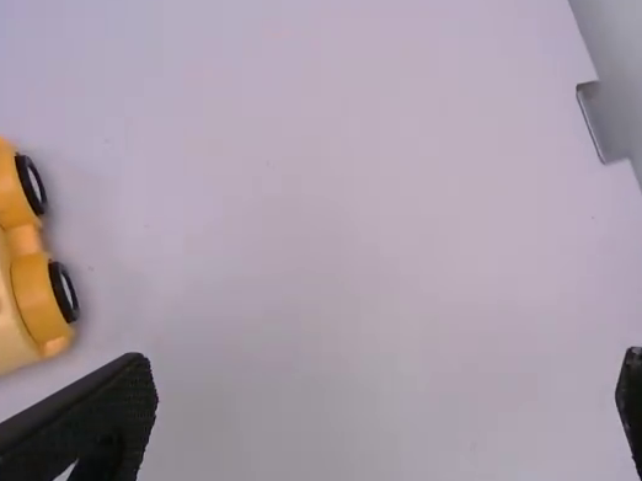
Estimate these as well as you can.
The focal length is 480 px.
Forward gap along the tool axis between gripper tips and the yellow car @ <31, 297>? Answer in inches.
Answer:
3.1
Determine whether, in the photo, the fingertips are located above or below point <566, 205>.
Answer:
below
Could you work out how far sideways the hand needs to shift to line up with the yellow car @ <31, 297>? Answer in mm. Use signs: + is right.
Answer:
-135
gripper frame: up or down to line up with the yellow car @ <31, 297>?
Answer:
down
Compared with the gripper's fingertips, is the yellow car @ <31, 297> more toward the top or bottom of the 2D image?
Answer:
top
